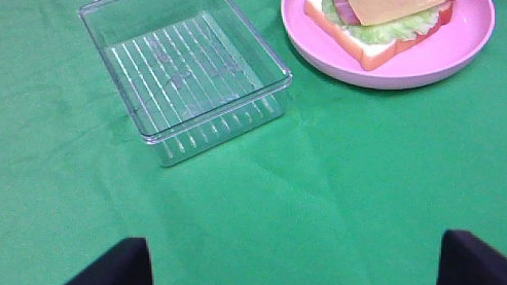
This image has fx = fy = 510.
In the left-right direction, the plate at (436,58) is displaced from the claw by 5.8 in to the right.
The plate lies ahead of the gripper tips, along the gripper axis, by 15.2 in.
